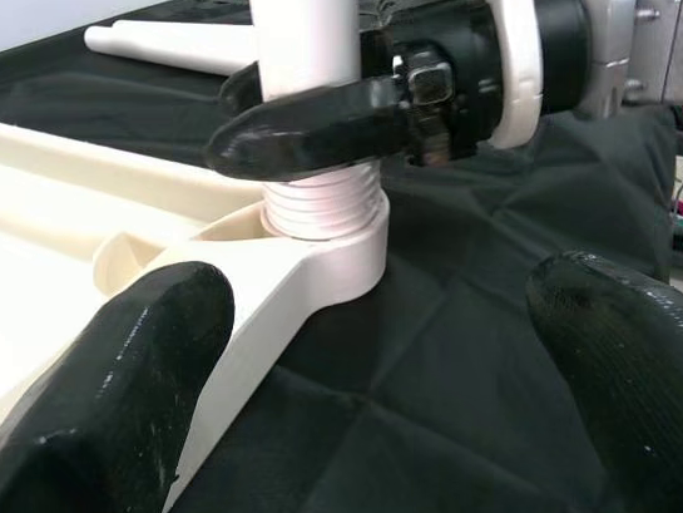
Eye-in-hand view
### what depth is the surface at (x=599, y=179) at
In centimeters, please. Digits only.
28.2

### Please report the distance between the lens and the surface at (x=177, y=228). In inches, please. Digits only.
9.4

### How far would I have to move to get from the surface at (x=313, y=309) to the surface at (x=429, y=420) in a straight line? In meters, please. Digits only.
0.062

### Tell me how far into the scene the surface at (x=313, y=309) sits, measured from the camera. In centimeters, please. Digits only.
20.7

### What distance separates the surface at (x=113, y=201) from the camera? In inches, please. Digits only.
10.2

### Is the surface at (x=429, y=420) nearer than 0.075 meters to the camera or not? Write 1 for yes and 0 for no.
0

